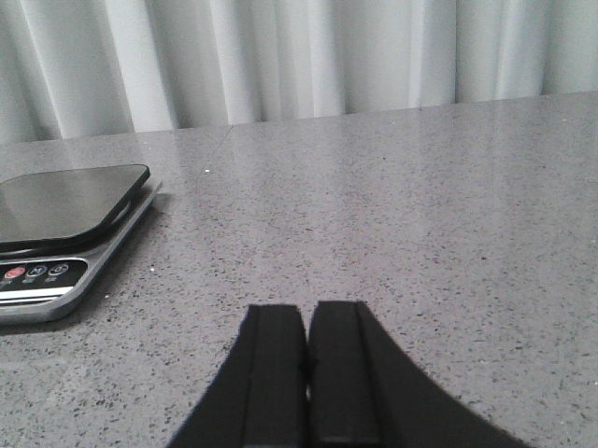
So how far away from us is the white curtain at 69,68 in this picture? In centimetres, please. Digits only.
68.3

